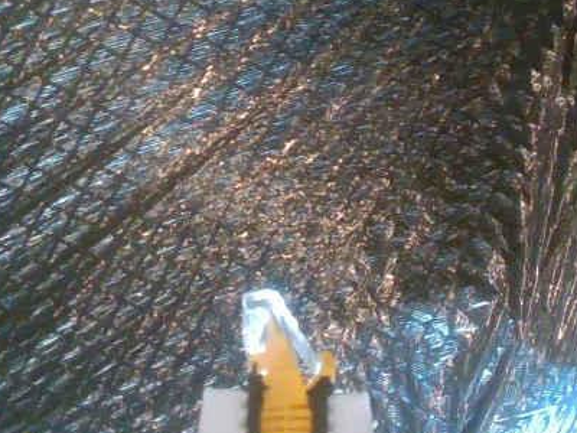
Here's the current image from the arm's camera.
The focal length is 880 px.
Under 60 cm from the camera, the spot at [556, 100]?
Yes
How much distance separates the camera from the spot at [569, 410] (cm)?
32.8 cm
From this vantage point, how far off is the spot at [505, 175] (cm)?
31.0 cm
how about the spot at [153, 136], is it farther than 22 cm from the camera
Yes
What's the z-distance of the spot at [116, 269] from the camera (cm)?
29.2 cm
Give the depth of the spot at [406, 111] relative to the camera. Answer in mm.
305 mm
